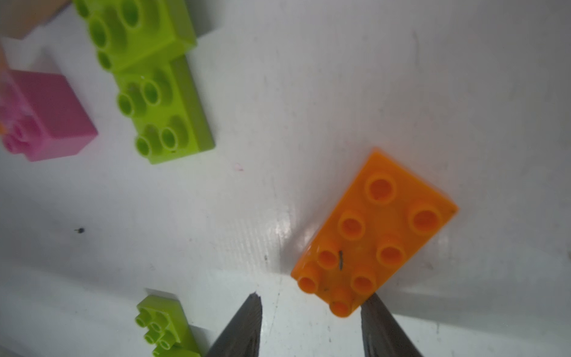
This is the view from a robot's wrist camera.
Measure how far point (x=170, y=45) and the loose orange brick at (x=375, y=235) are from each other. A rough figure will do. Write numbers in words.
Four inches
How far away does the loose orange brick at (x=375, y=235) sit from the point where this was shot? A rough figure will do. Write numbers in words.
Three inches
How far does point (x=247, y=125) lie from the point of view of this shot? A rough figure will do. Write numbers in words.
Three inches
What's the depth to point (x=180, y=217)? A rough figure will do. Write numbers in words.
Five inches
Straight-line distance, point (x=446, y=332) to point (x=180, y=217)? A rough figure will do. Write numbers in words.
Five inches
Between point (x=377, y=142) and point (x=525, y=223), what's the distance? A rough figure will do. Write numbers in words.
Two inches
How far is point (x=377, y=142) from where the picture was taken? A rough figure will do. Write numbers in words.
Three inches
Does the gap between the lens and point (x=227, y=75) exceed 4 inches? Reply YES or NO.
NO
